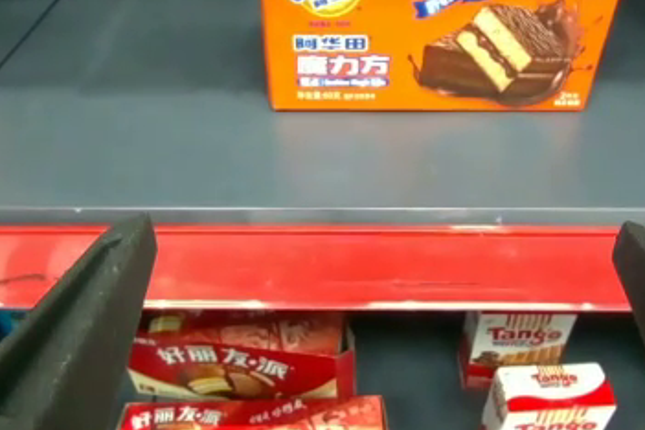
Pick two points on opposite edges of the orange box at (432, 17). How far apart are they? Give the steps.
Real span ≈ 17.4 cm
Opposite edges: (263, 17), (611, 17)
Span in pixels = 611 − 263 = 348 px
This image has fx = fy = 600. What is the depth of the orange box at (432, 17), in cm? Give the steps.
Depth = focal length × real span ÷ span in pixels = 600 × 17.4 ÷ 348 = 30.0 cm
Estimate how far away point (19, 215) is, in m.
0.290
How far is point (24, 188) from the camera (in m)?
0.301
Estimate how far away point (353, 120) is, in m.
0.339
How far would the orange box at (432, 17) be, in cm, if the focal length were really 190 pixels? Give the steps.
Depth = focal length × real span ÷ span in pixels = 190 × 17.4 ÷ 348 = 9.5 cm
